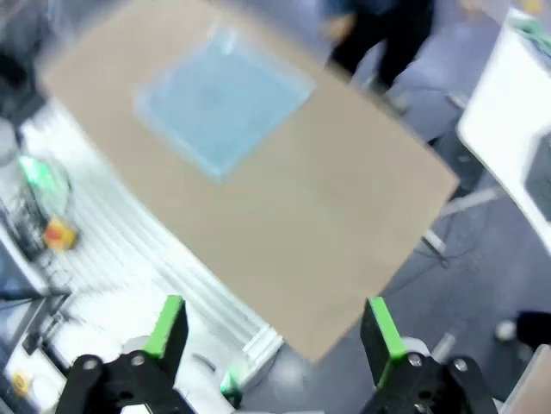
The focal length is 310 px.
Taking point [195, 35] as the reference, how far behind it is point [427, 341] in depth? Answer in a sentence.
The depth gap between point [195, 35] and the farther point [427, 341] is 2.6 feet.

For this image, determine the depth of the towel at pixel [225, 103]. Answer in a sentence.
Measured from the camera, the towel at pixel [225, 103] is 2.4 feet away.

please estimate depth for point [466, 216]
Answer in a sentence.
In camera coordinates, point [466, 216] has a depth of 5.5 feet.

Is point [302, 402] nearer than 2.3 feet to the camera or not? True or false?
false

I'm checking: point [48, 47] further than 10 feet from the camera? True or false?
false

How far does point [420, 249] lie from the point of view of this shot? Answer in a sentence.
Seen from the camera, point [420, 249] lies at a depth of 5.3 feet.

What's the camera depth reading for point [271, 17]? Answer in a sentence.
The camera depth at point [271, 17] is 6.1 feet.

